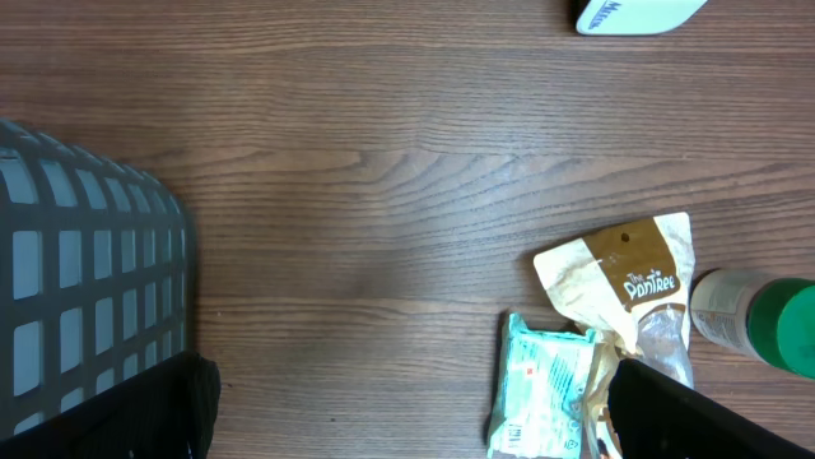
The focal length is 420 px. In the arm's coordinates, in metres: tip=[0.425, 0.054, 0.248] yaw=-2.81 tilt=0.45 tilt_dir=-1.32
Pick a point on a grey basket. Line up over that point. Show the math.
Grey basket: at (77, 293)
Where the gripper would land: (395, 269)
Gap right in the picture ≈ -0.144 m
Gap up in the picture ≈ 0.003 m
Picture right, in the arm's axes = (cos(yaw), sin(yaw)) = (cos(-2.81), sin(-2.81)) = (-0.946, -0.326)
Picture up, in the arm's axes = (-sin(yaw), cos(yaw)) = (0.326, -0.946)
Move = gap right · picture right + gap up · picture up = -0.144 · (-0.946, -0.326) + 0.003 · (0.326, -0.946) = (0.137, 0.044) m
Target = tip + move = (0.425, 0.054) + (0.137, 0.044) = (0.562, 0.098) m
Distance to move = √(0.137² + 0.044²) = 0.144 m
Lined up before moving (within 0.02 m)? 0.144 ≥ 0.02, so no
